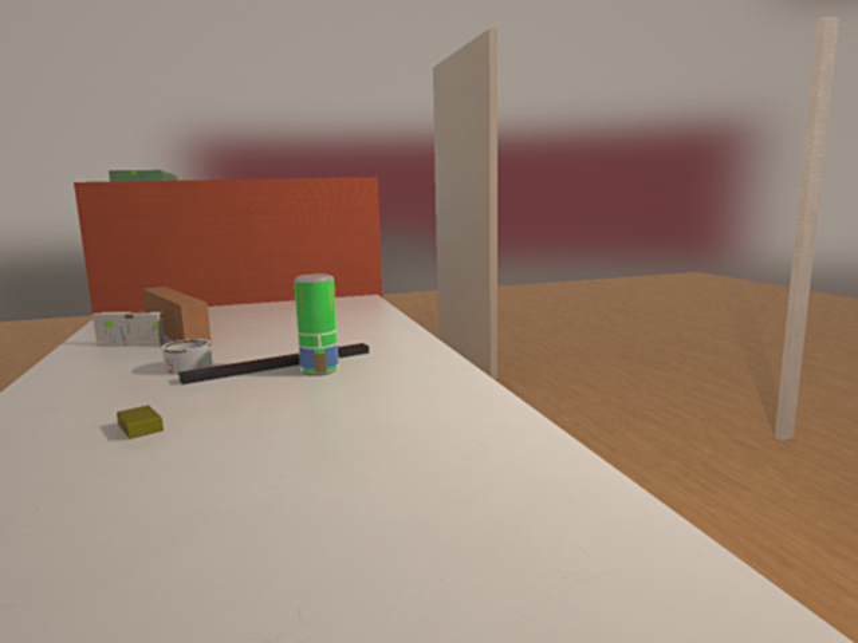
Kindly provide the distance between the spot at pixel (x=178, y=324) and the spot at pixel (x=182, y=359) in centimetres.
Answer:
19 centimetres
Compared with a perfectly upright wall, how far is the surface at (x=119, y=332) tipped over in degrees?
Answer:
0°
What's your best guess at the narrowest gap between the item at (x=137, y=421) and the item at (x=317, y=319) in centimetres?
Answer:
21 centimetres
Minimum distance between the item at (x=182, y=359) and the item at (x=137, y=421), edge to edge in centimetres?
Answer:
17 centimetres
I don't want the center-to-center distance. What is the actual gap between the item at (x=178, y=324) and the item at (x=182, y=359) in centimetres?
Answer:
10 centimetres
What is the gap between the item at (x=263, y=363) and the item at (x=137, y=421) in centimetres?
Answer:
12 centimetres
